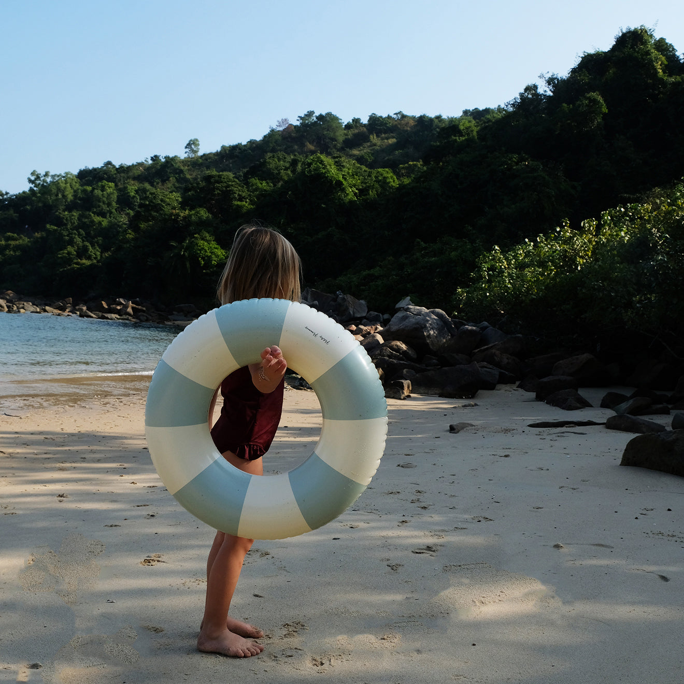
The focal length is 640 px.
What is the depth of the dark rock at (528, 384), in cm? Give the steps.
Edges: (518, 384), (538, 384)
Physical size ~ 28.9 cm
Size in the image = 538 - 518 = 20 px
Depth = focal length * physical size / size in the image = 640 * 28.9 / 20 = 924.8 cm
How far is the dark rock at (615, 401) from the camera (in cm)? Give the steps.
Edges: (603, 395), (628, 399)
Physical size ~ 27.6 cm
Size in the image = sqrt((628 - 603)**2 + (399 - 395)**2) = 25 px
Depth = focal length * physical size / size in the image = 640 * 27.6 / 25 = 706.6 cm
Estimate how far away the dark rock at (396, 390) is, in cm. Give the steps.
Edges: (384, 389), (411, 389)
Physical size ~ 37.3 cm
Size in the image = 411 - 384 = 27 px
Depth = focal length * physical size / size in the image = 640 * 37.3 / 27 = 884.1 cm
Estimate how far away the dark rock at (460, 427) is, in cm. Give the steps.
Edges: (449, 431), (475, 425)
Physical size ~ 25.0 cm
Size in the image = sqrt((475 - 449)**2 + (431 - 425)**2) = 27 px
Depth = focal length * physical size / size in the image = 640 * 25.0 / 27 = 592.6 cm
